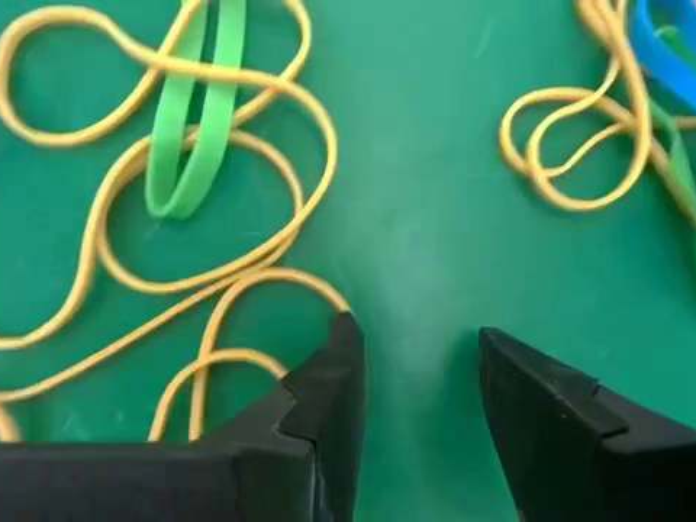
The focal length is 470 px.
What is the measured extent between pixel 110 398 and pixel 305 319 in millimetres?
45

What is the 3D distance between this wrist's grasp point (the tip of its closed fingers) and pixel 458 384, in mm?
13

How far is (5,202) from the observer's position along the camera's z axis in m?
0.110

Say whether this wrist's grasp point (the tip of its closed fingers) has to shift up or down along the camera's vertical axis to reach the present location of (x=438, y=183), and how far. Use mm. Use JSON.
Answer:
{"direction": "up", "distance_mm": 38}

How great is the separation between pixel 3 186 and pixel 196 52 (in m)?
0.053

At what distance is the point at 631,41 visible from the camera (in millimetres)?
117

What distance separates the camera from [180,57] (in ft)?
0.379

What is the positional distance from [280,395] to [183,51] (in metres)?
0.089

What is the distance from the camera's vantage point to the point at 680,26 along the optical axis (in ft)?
0.383

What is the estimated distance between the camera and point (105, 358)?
105mm

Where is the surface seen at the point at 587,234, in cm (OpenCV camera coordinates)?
(6.2, -0.7, 11.7)

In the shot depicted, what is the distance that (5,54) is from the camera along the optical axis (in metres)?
0.114

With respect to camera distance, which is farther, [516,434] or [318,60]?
[318,60]

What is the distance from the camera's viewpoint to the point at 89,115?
11.5 centimetres

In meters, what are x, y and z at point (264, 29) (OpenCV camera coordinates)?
(-0.021, -0.058, 0.121)

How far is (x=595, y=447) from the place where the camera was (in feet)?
0.206

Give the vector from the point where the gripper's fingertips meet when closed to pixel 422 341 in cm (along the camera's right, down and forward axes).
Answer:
(-0.1, 0.0, 0.2)

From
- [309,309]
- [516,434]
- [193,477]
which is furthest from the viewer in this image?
[309,309]

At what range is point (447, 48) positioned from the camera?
0.124m

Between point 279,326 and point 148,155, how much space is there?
0.162ft

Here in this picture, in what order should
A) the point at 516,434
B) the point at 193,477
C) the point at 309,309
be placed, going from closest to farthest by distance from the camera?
1. the point at 193,477
2. the point at 516,434
3. the point at 309,309

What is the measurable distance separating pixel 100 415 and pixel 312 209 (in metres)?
0.064

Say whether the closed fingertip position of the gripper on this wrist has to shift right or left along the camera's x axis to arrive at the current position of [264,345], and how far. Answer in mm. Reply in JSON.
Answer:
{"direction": "left", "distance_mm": 37}

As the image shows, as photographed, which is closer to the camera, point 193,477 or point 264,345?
point 193,477

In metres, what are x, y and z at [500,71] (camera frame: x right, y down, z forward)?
(0.041, -0.051, 0.123)

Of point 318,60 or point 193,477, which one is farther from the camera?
point 318,60

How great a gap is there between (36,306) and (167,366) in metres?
0.031
